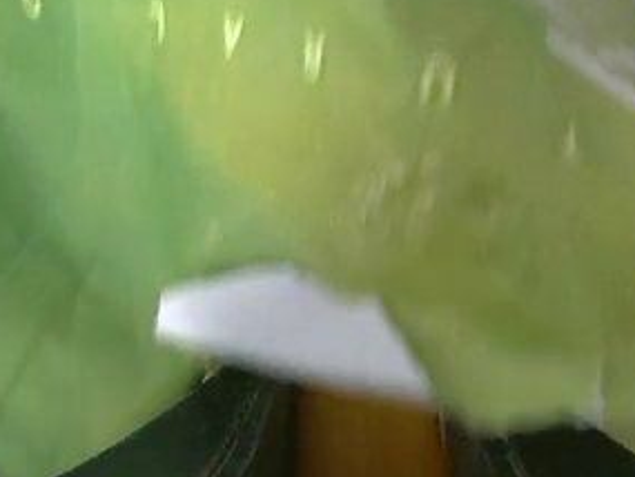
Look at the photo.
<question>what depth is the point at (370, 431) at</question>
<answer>Around 11.0 cm.</answer>
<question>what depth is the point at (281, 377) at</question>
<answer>Around 10.7 cm.</answer>
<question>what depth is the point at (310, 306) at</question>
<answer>Around 9.5 cm.</answer>
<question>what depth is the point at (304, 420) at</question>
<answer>Around 11.1 cm.</answer>
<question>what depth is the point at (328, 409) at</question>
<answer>Around 11.2 cm.</answer>
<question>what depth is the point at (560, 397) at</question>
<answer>Around 9.3 cm.</answer>
